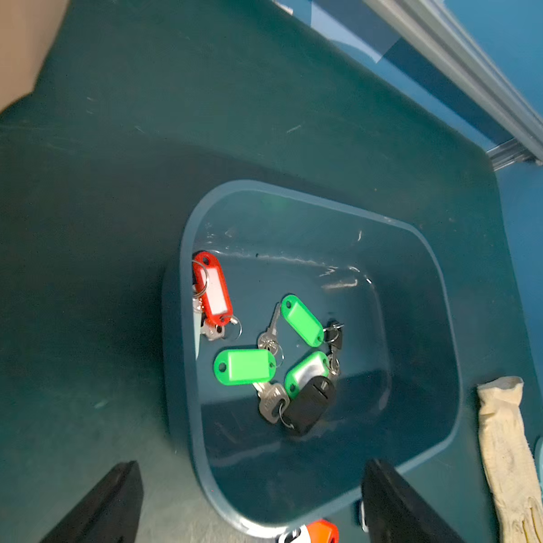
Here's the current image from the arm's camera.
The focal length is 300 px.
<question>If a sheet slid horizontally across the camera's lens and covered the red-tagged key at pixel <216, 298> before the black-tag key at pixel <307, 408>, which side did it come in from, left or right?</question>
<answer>Left.</answer>
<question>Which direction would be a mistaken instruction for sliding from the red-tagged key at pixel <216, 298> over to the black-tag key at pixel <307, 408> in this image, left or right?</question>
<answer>Left.</answer>
